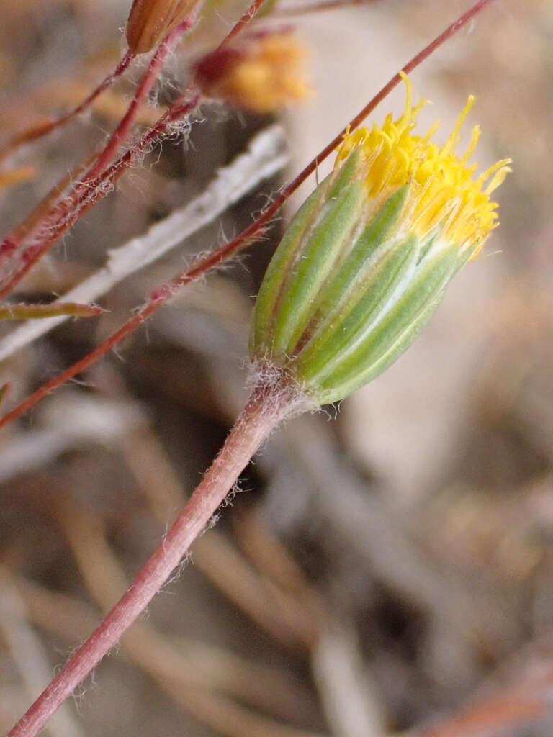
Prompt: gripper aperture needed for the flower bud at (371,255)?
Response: Side to side, the width of the flower bud at (371,255) is about 0.2 inches.

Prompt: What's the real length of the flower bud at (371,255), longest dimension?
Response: The object referred to as the flower bud at (371,255) is roughly 0.5 inches long.

